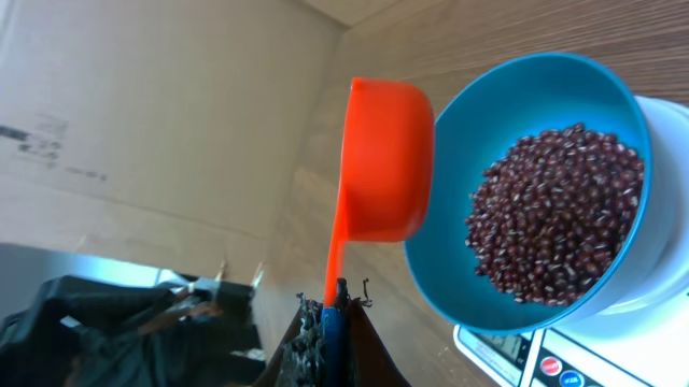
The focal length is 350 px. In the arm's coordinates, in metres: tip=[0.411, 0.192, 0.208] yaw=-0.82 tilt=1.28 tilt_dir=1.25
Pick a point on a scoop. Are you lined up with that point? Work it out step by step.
Scoop: at (385, 170)
Spot straight below the gripper: (665, 369)
Offset right in the picture ≈ 0.015 m, ignoring height (the point only appears left of the landing spot because of the viewpoint)
Offset up in the picture ≈ 0.043 m
Picture right, in the arm's axes = (cos(yaw), sin(yaw)) = (cos(-0.82), sin(-0.82)) = (0.682, -0.731)
Picture up, in the arm's axes = (-sin(yaw), cos(yaw)) = (0.731, 0.682)
Move = offset right × picture right + offset up × picture up = 0.015 × (0.682, -0.731) + 0.043 × (0.731, 0.682) = (0.042, 0.018) m
Goal = tip + move = (0.411, 0.192) + (0.042, 0.018) = (0.453, 0.210) m
Length of the move = √(0.042² + 0.018²) = 0.046 m
Lined up (within 0.02 m)? 0.046 ≥ 0.02, so no
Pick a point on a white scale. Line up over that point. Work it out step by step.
White scale: at (620, 348)
Spot straight below the gripper: (665, 369)
Offset right in the picture ≈ -0.017 m
Offset up in the picture ≈ 0.011 m
Picture right, in the arm's axes = (cos(yaw), sin(yaw)) = (cos(-0.82), sin(-0.82)) = (0.682, -0.731)
Picture up, in the arm's axes = (-sin(yaw), cos(yaw)) = (0.731, 0.682)
Move = offset right × picture right + offset up × picture up = -0.017 × (0.682, -0.731) + 0.011 × (0.731, 0.682) = (-0.004, 0.020) m
Goal = tip + move = (0.411, 0.192) + (-0.004, 0.020) = (0.407, 0.212) m
Length of the move = √((-0.004)² + 0.020²) = 0.02040 m
Lined up before the move (within 0.02 m)? 0.02040 ≥ 0.02, so no
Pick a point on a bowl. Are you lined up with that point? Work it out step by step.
Bowl: at (551, 90)
Spot straight below the gripper: (665, 369)
Offset right in the picture ≈ 0.024 m, ignoring height (the point only appears left of the landing spot because of the viewpoint)
Offset up in the picture ≈ 0.158 m
Picture right, in the arm's axes = (cos(yaw), sin(yaw)) = (cos(-0.82), sin(-0.82)) = (0.682, -0.731)
Picture up, in the arm's axes = (-sin(yaw), cos(yaw)) = (0.731, 0.682)
Move = offset right × picture right + offset up × picture up = 0.024 × (0.682, -0.731) + 0.158 × (0.731, 0.682) = (0.132, 0.090) m
Goal = tip + move = (0.411, 0.192) + (0.132, 0.090) = (0.543, 0.282) m
Length of the move = √(0.132² + 0.090²) = 0.160 m
Lined up (within 0.02 m)? 0.160 ≥ 0.02, so no
